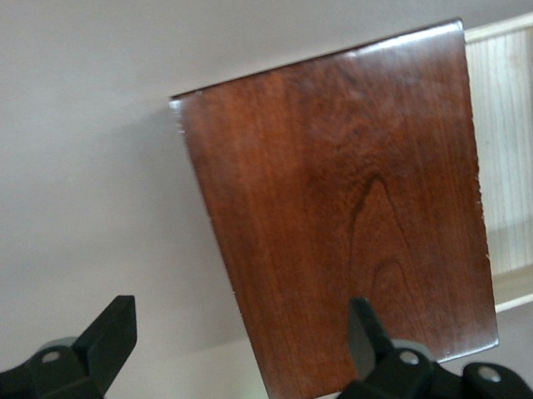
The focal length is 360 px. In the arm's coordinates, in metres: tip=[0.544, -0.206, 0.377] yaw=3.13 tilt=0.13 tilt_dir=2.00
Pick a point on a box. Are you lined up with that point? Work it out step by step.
Box: at (355, 213)
Spot straight below the gripper: (242, 209)
Gap right in the picture ≈ 0.106 m
Gap up in the picture ≈ -0.009 m
Picture right, in the arm's axes = (cos(yaw), sin(yaw)) = (cos(3.13), sin(3.13)) = (-1.000, 0.012)
Picture up, in the arm's axes = (-sin(yaw), cos(yaw)) = (-0.012, -1.000)
Move = gap right × picture right + gap up × picture up = 0.106 × (-1.000, 0.012) + (-0.009) × (-0.012, -1.000) = (-0.106, 0.010) m
Goal = tip + move = (0.544, -0.206) + (-0.106, 0.010) = (0.438, -0.196) m
Distance to move = √((-0.106)² + 0.010²) = 0.106 m
Lined up (within 0.02 m)? 0.106 ≥ 0.02, so no
